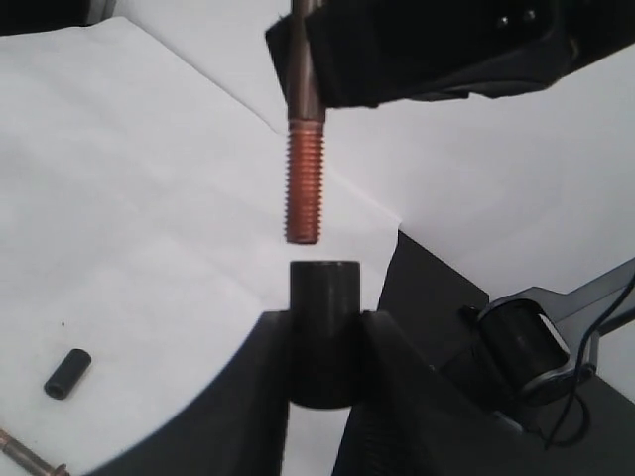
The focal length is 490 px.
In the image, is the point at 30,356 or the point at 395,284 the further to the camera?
the point at 395,284

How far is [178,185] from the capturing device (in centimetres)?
57.6

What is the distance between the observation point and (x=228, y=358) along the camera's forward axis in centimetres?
44.0

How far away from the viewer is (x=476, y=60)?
0.130m

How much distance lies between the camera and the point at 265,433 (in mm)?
78

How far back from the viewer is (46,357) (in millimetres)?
358

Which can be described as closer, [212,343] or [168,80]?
[212,343]

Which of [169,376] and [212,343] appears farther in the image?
[212,343]

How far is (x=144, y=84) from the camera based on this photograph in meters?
0.698

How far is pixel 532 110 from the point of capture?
65.9 cm

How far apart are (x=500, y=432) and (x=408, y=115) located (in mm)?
690

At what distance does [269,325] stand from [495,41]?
9.2cm

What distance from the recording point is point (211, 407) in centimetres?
7.6

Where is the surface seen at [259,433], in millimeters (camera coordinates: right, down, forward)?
(-8, 31, 70)

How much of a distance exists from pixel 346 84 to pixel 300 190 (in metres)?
0.032

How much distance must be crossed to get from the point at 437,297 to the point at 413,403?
2.148ft

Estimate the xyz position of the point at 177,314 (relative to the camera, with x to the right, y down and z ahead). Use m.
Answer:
(-0.127, 0.089, 0.443)
